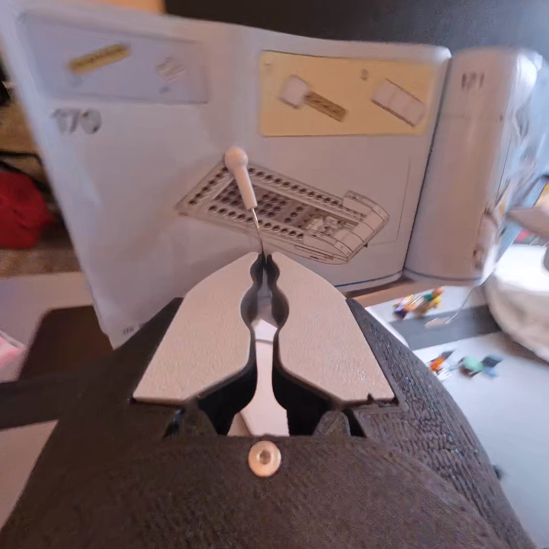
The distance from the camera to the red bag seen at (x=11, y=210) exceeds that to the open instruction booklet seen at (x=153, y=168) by 112.8 cm.
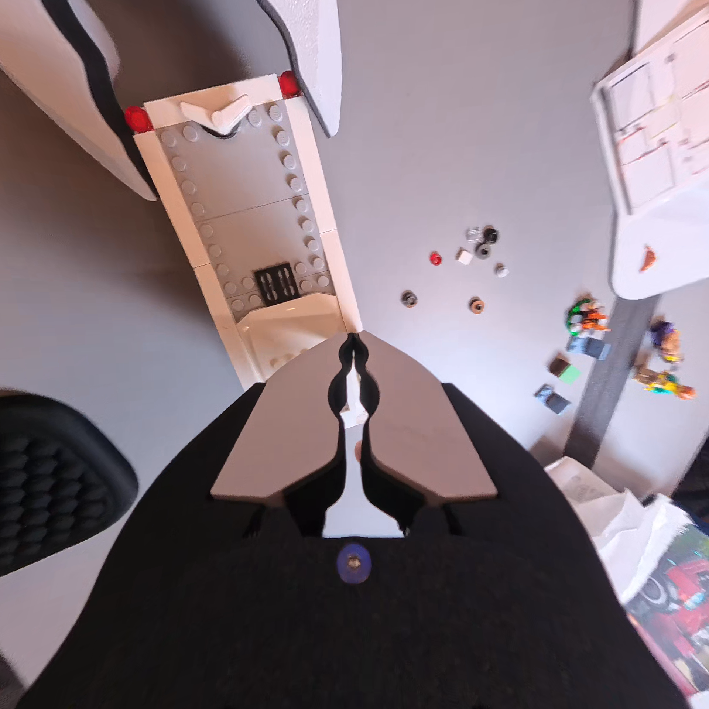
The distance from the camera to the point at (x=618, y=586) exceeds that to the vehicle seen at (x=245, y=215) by 12.3 cm.
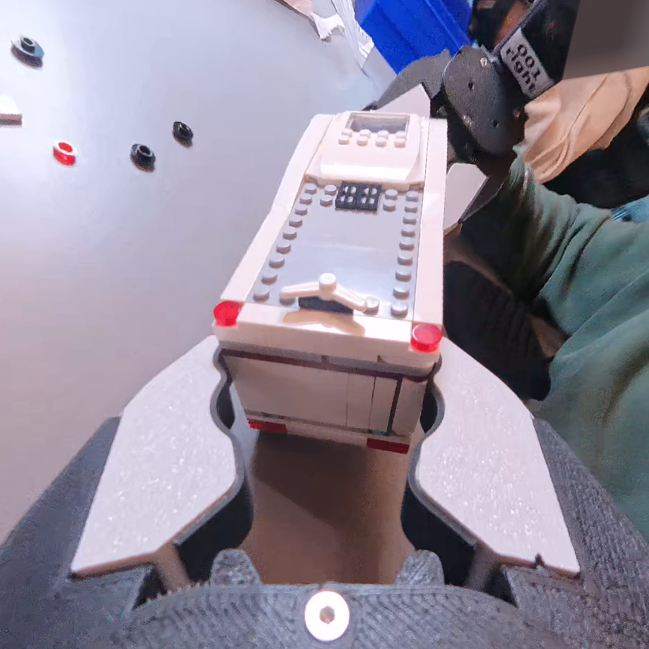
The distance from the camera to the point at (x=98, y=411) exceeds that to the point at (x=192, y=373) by 2.1 cm.
